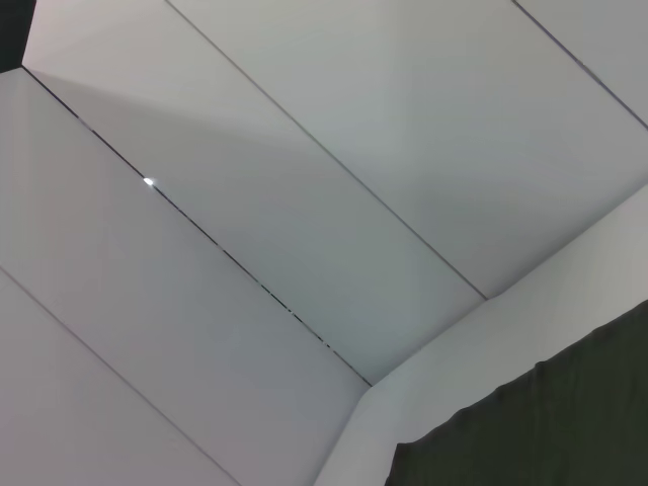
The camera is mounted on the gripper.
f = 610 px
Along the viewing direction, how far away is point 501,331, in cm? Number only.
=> 95.6
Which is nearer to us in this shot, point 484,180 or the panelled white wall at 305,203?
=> point 484,180
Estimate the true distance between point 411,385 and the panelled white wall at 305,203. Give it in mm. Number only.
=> 416
